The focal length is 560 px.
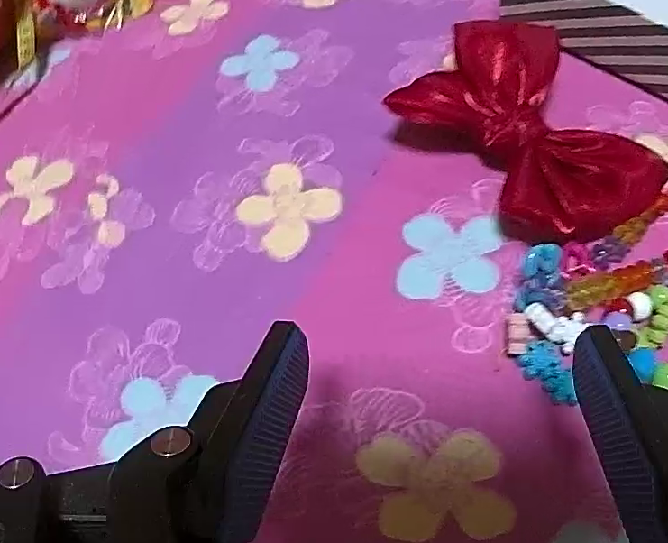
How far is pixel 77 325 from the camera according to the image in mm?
187

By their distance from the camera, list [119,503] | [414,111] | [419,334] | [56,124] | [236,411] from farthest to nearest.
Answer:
[56,124]
[414,111]
[419,334]
[236,411]
[119,503]

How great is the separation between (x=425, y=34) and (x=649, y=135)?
11.9cm

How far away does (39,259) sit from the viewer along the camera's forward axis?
20.5cm

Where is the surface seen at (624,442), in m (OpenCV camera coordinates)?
(0.047, 0.030, 0.082)

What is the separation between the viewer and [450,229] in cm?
19.2

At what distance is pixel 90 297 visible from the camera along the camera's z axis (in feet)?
0.63

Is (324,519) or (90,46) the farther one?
(90,46)

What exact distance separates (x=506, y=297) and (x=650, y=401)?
93 mm

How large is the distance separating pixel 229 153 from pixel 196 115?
3.2cm

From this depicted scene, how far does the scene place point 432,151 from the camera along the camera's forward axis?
0.21 metres

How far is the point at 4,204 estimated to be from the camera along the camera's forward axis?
8.80 inches

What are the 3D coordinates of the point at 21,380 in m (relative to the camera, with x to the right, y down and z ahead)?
(-0.115, 0.042, 0.177)

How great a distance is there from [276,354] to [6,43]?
0.29 meters

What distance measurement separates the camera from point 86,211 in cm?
21.5

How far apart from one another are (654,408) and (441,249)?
0.11 metres

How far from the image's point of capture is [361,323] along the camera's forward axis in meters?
0.18

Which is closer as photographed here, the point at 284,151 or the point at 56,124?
the point at 284,151

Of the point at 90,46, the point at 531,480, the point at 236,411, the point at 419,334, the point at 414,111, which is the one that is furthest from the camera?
the point at 90,46

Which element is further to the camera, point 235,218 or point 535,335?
point 235,218

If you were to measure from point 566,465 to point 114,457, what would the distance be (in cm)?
13.7

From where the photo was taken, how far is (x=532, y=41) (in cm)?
20.3

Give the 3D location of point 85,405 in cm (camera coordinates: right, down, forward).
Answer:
(-8.5, 4.6, 17.1)
